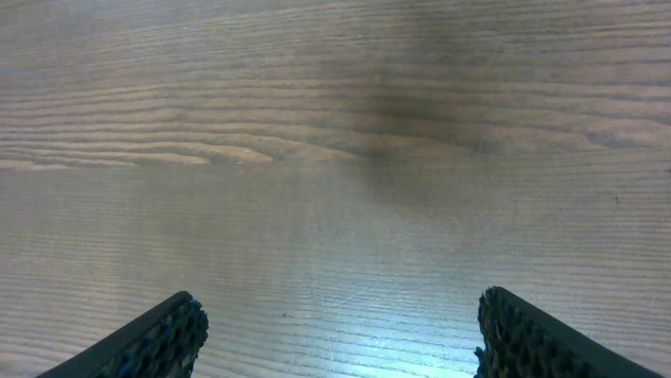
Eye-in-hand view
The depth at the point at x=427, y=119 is 10.6 inches.
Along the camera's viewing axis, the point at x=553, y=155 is 9.7 inches out.
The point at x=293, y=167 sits 11.3 inches from the camera.
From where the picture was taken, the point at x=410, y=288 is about 10.0 inches away.
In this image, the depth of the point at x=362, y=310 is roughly 10.2 inches.
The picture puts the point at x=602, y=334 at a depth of 8.8 inches.
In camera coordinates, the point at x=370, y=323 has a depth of 10.1 inches.
